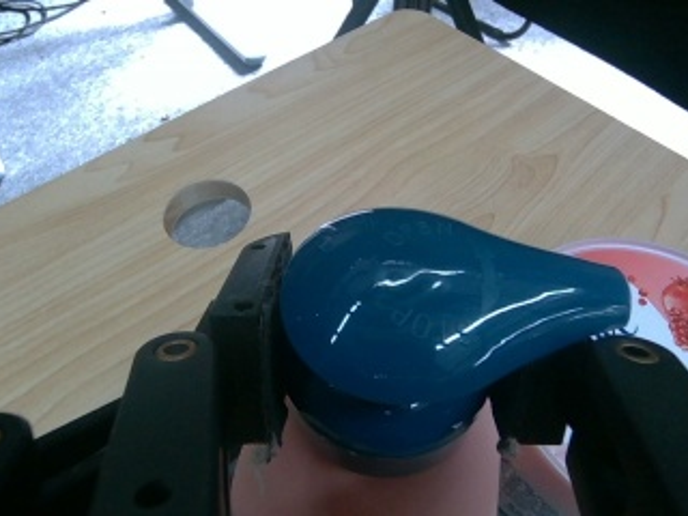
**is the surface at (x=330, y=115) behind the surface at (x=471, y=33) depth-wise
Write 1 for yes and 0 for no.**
0

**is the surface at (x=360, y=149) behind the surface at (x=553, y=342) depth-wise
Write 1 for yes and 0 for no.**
1

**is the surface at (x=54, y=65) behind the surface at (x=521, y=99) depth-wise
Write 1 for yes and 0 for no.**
1

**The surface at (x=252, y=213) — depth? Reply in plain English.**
I'd estimate 26.5 centimeters.

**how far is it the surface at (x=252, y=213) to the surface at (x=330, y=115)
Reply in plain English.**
Best guess: 9.5 centimeters.

